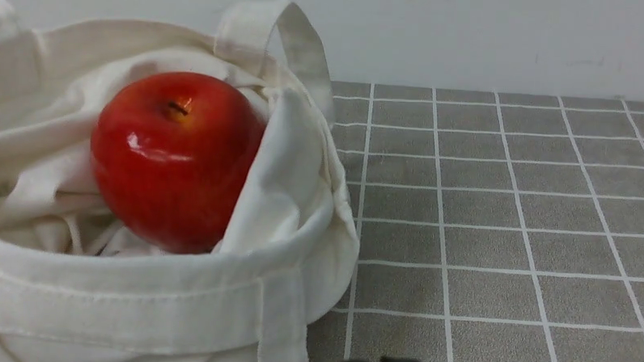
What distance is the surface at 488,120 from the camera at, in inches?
Roughly 21 inches from the viewpoint.
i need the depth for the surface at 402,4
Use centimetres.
55 centimetres from the camera.
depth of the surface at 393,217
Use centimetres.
About 43 centimetres from the camera.
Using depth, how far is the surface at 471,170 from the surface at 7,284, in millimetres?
That's roughly 307 millimetres.
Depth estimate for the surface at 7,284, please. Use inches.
About 10 inches.
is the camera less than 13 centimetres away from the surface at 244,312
no
